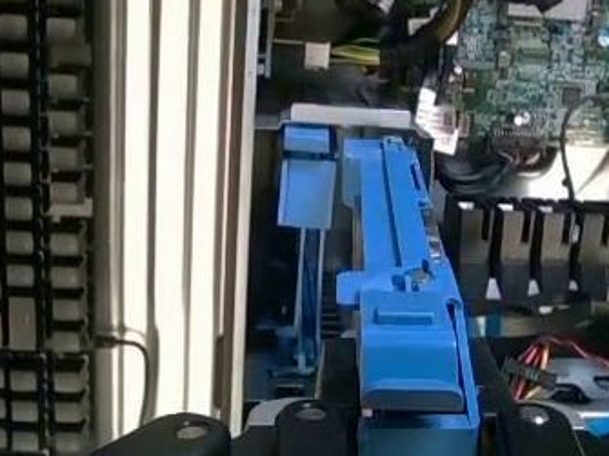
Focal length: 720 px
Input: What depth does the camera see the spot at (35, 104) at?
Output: 38.4 cm
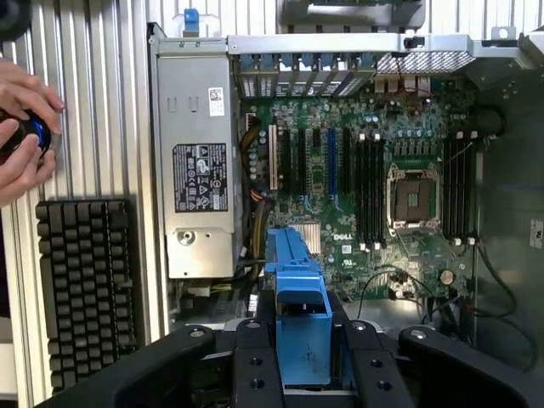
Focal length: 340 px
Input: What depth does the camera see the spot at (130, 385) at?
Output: 7.9 cm
